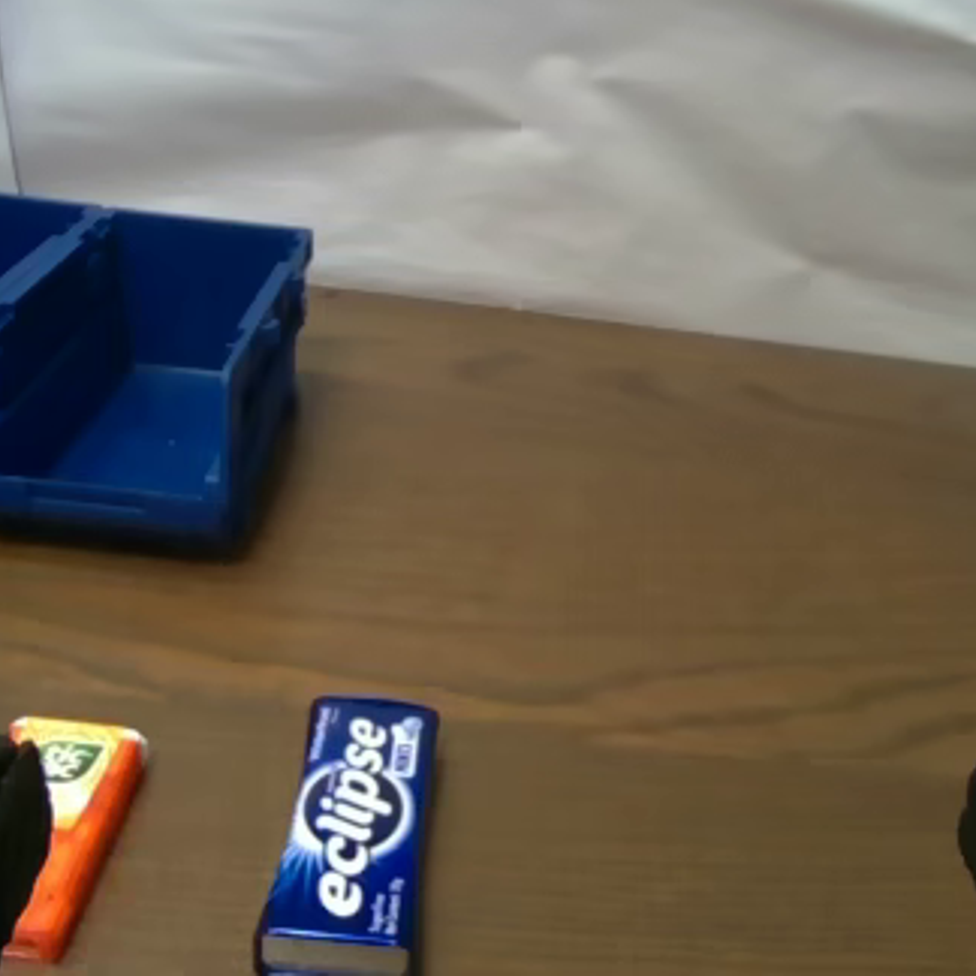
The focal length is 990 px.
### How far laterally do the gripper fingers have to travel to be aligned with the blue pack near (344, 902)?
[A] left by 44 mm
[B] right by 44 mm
[A]

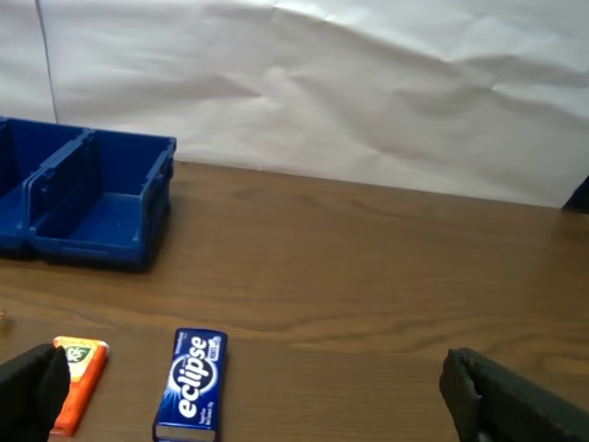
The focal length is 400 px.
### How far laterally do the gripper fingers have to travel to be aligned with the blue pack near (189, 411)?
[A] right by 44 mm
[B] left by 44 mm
[B]

